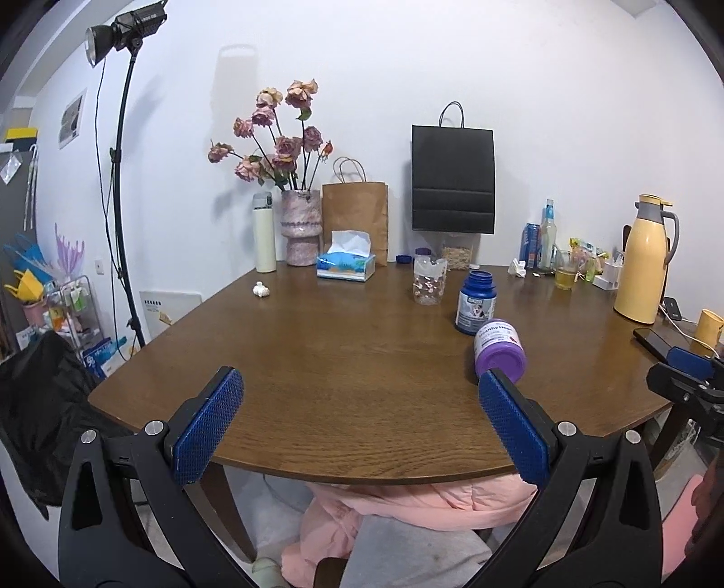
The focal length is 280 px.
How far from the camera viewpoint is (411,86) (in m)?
0.746

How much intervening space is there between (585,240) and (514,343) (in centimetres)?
97.5

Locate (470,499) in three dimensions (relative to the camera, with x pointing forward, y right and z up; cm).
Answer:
(21.3, 11.7, -22.3)

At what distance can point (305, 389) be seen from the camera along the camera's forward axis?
11.98 inches

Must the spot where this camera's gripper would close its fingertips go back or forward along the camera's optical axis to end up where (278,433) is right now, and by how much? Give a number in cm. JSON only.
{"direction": "forward", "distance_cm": 10.5}

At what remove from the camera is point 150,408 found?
0.234 meters

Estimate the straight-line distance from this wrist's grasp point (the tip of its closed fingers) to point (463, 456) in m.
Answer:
0.169

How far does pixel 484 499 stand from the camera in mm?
207

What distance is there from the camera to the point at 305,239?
83.4cm

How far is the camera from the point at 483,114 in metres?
0.752

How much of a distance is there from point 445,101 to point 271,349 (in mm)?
907

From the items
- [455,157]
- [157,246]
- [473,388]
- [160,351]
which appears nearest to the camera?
[473,388]

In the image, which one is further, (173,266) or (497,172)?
(173,266)

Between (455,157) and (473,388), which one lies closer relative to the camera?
(473,388)

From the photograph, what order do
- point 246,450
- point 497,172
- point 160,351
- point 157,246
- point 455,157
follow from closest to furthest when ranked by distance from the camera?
point 246,450, point 160,351, point 455,157, point 497,172, point 157,246

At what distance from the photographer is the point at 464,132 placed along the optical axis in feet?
2.239

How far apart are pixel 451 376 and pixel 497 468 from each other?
0.486ft

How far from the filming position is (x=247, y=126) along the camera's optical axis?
0.659m

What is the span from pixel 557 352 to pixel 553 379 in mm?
85

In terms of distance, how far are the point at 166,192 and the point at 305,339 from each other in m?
0.989

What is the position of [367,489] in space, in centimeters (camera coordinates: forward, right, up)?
(25.9, 0.9, -23.1)

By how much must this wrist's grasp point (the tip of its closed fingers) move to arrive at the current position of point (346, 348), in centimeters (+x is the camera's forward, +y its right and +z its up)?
(26.5, -1.9, -5.2)

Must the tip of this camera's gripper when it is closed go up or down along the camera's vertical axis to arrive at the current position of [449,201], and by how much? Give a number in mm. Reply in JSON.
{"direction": "up", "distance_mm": 284}

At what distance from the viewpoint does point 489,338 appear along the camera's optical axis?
30.3 centimetres

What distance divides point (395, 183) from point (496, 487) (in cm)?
85.4

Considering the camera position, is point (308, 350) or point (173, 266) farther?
point (173, 266)

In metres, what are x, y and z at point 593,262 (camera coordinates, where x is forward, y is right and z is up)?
(0.730, 0.830, 0.090)
